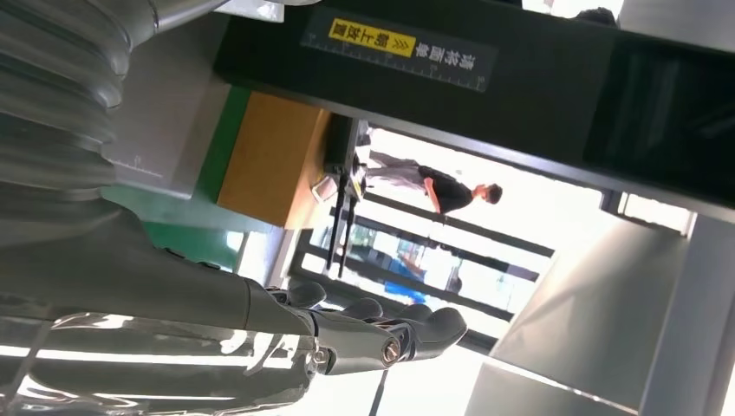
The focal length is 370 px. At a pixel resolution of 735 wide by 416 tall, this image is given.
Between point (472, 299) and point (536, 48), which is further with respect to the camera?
point (472, 299)

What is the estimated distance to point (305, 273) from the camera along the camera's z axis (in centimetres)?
297.9

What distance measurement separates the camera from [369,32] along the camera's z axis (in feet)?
1.287

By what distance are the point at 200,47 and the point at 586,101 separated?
39.2cm

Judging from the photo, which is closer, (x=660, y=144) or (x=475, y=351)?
(x=660, y=144)

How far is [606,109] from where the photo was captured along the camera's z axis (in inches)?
13.91

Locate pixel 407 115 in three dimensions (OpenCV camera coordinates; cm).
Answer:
(4.2, -9.9, 38.0)

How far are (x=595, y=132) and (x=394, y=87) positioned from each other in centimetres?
19.9

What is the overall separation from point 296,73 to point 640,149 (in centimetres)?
34.9

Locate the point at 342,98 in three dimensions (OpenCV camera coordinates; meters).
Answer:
(-0.025, -0.120, 0.392)

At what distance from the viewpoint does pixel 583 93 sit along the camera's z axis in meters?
0.357

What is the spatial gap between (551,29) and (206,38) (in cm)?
35.2

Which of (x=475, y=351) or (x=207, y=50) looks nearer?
(x=207, y=50)

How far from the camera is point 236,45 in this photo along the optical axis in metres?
0.413

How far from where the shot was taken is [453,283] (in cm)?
266.6

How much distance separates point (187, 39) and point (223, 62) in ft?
0.164

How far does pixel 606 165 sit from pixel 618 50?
112 millimetres

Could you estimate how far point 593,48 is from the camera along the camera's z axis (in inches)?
14.10

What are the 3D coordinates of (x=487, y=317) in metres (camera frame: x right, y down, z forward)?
(0.840, 0.726, 2.582)

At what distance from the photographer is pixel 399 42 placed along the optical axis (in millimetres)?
387

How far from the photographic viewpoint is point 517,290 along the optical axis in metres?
2.585
